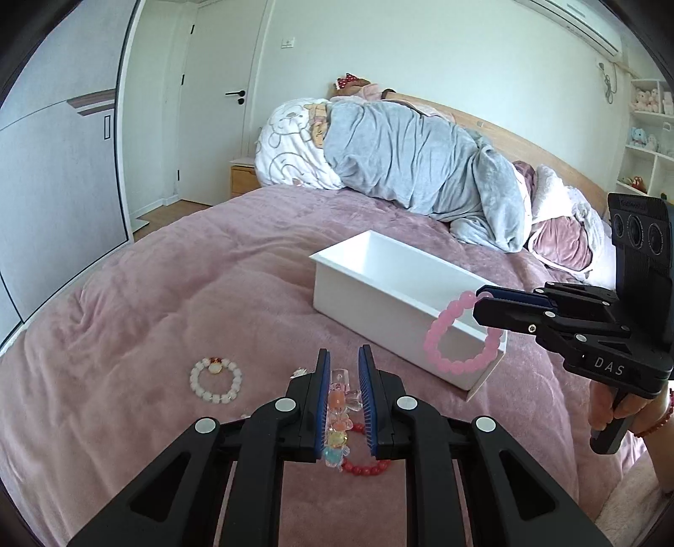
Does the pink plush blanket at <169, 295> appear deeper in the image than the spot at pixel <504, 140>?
no

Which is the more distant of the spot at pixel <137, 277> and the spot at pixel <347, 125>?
the spot at pixel <347, 125>

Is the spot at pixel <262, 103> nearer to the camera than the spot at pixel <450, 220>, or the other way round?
the spot at pixel <450, 220>

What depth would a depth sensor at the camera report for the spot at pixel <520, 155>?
106.1 centimeters

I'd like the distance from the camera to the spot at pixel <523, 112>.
94.0 centimeters

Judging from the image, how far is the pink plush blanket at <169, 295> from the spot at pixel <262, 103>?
172.5 centimeters

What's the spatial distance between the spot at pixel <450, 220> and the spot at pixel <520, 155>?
82.8 centimeters

